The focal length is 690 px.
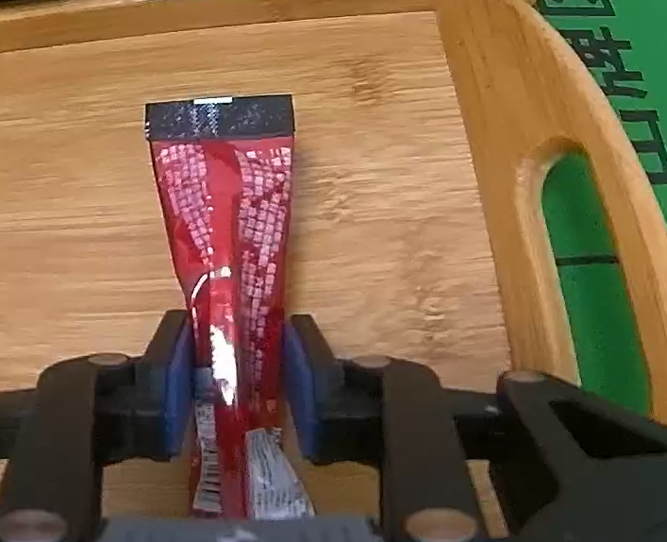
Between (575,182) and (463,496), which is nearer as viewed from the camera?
(463,496)

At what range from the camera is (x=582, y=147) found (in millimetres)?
176

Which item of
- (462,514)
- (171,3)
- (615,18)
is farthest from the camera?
(615,18)

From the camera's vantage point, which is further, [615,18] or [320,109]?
[615,18]

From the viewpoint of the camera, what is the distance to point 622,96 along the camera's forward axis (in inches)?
9.08

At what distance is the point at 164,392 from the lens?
100mm

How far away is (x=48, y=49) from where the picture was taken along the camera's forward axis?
228 mm

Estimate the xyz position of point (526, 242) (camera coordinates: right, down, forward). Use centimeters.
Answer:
(5.2, -0.7, 18.4)

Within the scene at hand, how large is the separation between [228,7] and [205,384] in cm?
14.4

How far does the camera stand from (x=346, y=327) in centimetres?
18.3

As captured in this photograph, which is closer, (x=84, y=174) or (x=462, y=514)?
(x=462, y=514)

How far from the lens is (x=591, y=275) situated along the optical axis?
19.9cm

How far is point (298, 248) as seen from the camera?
0.19 m

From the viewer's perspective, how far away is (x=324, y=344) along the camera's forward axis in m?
0.12

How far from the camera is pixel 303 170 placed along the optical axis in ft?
0.67

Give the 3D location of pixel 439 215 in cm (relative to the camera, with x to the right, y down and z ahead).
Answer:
(3.0, -1.5, 19.8)

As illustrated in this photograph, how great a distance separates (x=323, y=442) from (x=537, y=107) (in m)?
0.13

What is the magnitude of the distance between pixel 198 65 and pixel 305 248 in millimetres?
78

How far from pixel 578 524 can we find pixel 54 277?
165 millimetres

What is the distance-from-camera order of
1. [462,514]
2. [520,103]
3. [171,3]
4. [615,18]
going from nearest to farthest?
[462,514] → [520,103] → [171,3] → [615,18]

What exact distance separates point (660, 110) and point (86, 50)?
206 mm

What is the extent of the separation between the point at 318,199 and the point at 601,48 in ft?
0.42

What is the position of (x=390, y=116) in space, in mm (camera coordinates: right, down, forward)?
(18, -47, 214)
